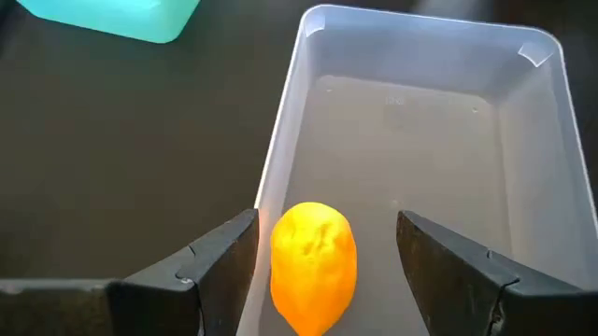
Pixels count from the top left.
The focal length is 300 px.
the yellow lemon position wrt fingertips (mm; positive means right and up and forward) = -3, -45, +48
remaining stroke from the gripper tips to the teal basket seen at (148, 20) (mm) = 209
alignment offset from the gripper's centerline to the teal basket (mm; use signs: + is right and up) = -152, +92
